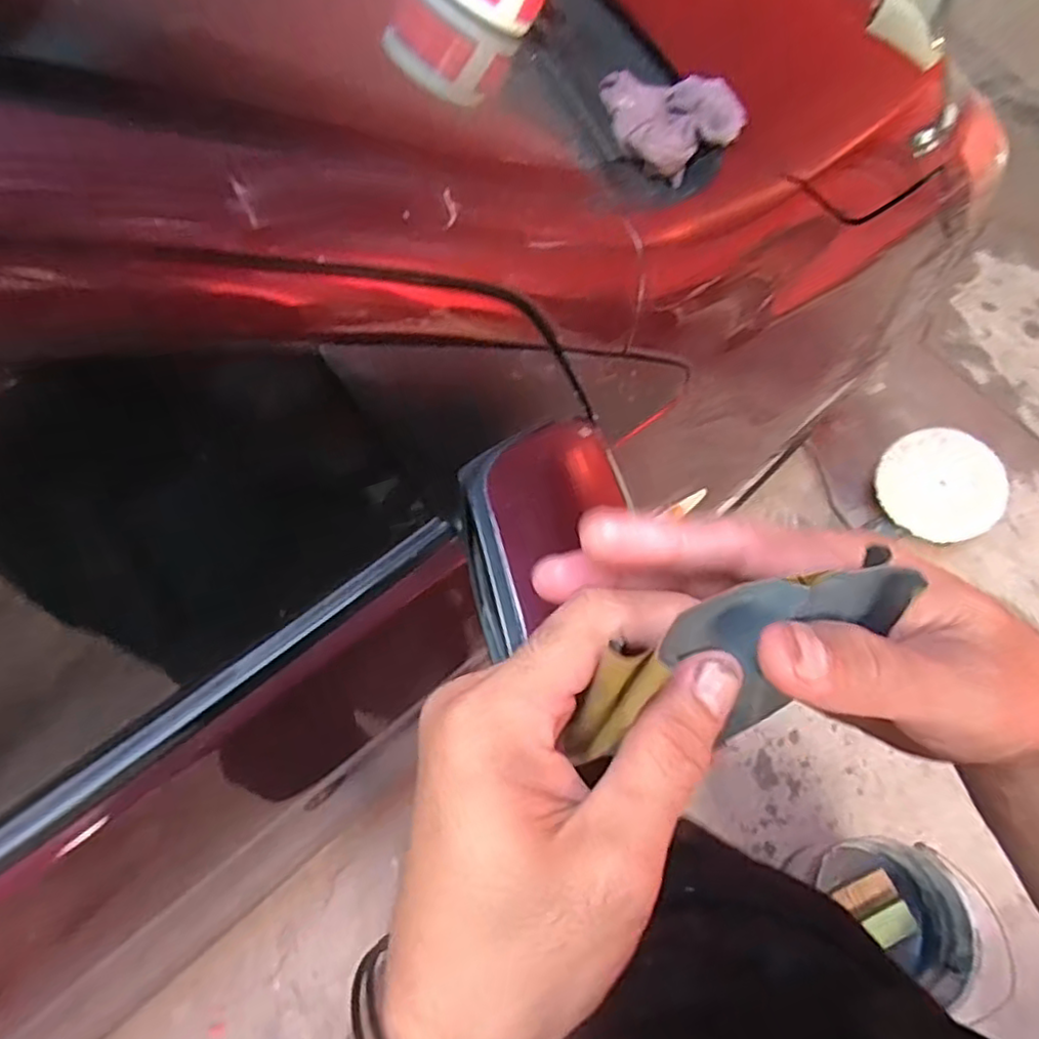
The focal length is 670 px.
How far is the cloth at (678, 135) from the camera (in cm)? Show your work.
Edges: (608, 117), (747, 117)
Actual size ≈ 12.0 cm
Size in pixels = 747 − 608 = 139 px
Depth = focal length × actual size / size in pixels = 670 × 12.0 / 139 = 57.8 cm
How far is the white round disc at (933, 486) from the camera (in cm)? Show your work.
Edges: (873, 486), (1010, 486)
Actual size ≈ 30.5 cm
Size in pixels = 1010 − 873 = 137 px
Depth = focal length × actual size / size in pixels = 670 × 30.5 / 137 = 149.2 cm
